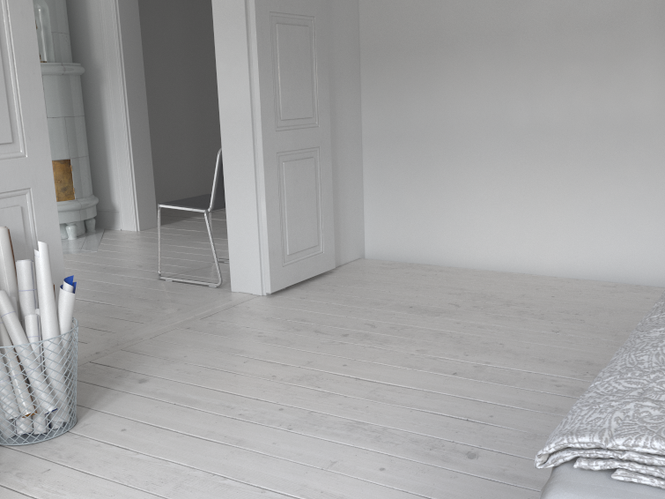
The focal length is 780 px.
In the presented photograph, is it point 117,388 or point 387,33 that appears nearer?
point 117,388

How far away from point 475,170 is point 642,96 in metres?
1.03

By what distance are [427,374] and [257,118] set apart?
1737 mm

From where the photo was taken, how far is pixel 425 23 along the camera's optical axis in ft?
15.4

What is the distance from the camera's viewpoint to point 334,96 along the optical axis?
4.77 m

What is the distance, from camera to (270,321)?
12.6 ft

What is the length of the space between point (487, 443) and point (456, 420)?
0.66 feet

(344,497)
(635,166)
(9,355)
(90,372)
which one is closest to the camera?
(344,497)

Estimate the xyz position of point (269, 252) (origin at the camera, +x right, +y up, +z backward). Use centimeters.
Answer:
(-34, -2, -422)

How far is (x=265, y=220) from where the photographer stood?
13.7ft

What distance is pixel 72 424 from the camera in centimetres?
268

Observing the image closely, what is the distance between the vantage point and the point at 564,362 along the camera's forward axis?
10.1 feet

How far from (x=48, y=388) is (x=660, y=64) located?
131 inches

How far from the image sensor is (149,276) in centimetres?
487

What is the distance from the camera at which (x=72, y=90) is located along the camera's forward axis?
20.0 feet

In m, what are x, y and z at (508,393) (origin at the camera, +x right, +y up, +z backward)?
(0.64, -0.52, -2.81)

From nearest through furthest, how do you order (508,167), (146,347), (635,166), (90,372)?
(90,372) < (146,347) < (635,166) < (508,167)

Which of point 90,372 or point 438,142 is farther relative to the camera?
point 438,142

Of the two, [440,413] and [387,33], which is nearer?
[440,413]

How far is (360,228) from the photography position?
16.9 feet

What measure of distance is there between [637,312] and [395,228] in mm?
1765

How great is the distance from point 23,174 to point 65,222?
336 cm

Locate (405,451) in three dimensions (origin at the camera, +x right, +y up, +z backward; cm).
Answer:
(23, -62, -239)
